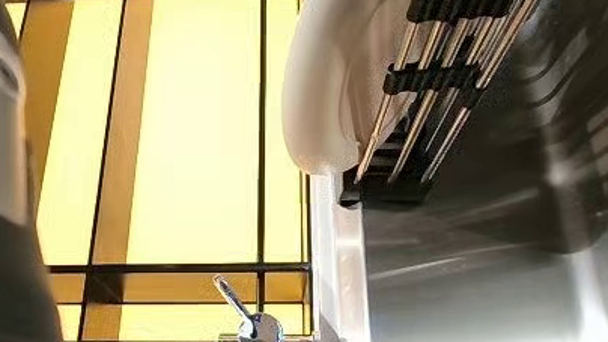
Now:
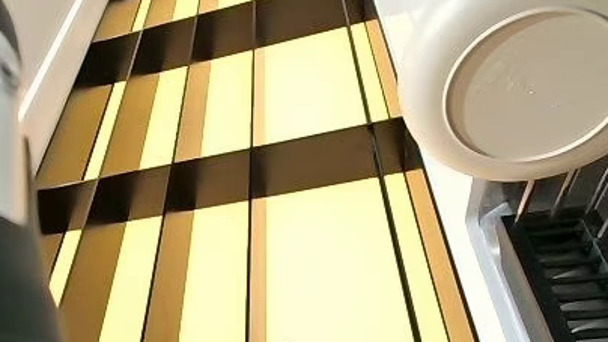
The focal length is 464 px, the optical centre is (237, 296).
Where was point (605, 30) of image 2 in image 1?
out of view
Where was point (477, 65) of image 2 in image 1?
out of view
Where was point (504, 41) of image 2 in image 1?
out of view
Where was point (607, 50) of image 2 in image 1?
out of view
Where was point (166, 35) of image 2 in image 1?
out of view
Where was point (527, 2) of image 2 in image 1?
out of view
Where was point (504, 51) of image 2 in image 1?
out of view
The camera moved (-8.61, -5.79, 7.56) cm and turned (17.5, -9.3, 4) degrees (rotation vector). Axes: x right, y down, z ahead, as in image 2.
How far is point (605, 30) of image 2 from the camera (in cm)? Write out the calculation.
In image 1: out of view, so can't triangulate
Depth ≈ 29.1 cm
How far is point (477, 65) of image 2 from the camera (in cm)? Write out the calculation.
In image 1: out of view, so can't triangulate
Depth ≈ 33.0 cm
